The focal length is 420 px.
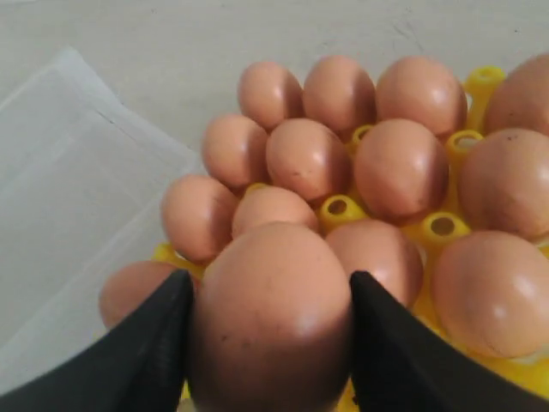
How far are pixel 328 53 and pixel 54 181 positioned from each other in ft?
0.885

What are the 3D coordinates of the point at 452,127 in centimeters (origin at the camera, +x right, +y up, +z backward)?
(8.9, 3.0, -21.0)

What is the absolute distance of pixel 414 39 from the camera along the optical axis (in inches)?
13.13

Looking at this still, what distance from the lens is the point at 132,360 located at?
74 mm

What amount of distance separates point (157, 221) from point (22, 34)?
1.945 ft

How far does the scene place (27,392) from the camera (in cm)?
6.3

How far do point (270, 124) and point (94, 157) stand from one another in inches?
8.05

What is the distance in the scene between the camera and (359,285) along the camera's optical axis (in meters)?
0.107

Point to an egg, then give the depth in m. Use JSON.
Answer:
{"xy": [273, 293], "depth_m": 0.091}

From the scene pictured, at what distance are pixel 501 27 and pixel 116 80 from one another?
373 mm

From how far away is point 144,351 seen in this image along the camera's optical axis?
0.256 feet

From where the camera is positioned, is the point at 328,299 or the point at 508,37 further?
the point at 508,37

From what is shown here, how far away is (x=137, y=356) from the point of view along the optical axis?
0.248ft

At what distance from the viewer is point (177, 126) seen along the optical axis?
0.373 m

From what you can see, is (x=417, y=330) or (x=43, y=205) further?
(x=43, y=205)

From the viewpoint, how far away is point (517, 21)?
12.00 inches

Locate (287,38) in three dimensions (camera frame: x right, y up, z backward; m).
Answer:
(0.014, 0.142, -0.400)

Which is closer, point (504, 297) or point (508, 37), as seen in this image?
point (504, 297)
